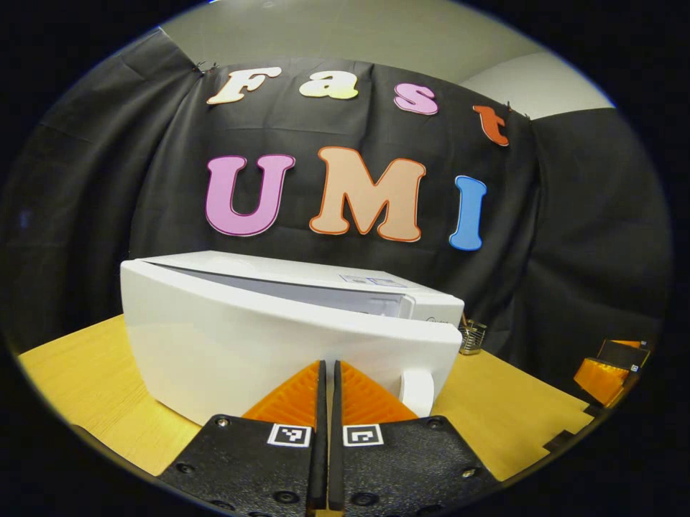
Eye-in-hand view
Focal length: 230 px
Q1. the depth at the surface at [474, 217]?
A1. Around 0.702 m

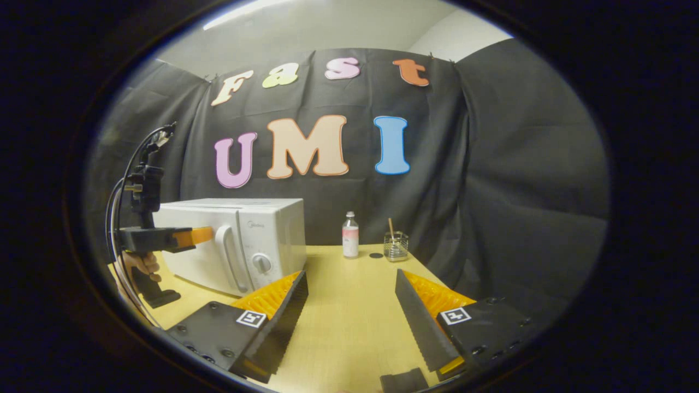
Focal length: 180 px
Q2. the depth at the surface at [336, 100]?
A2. Around 0.703 m

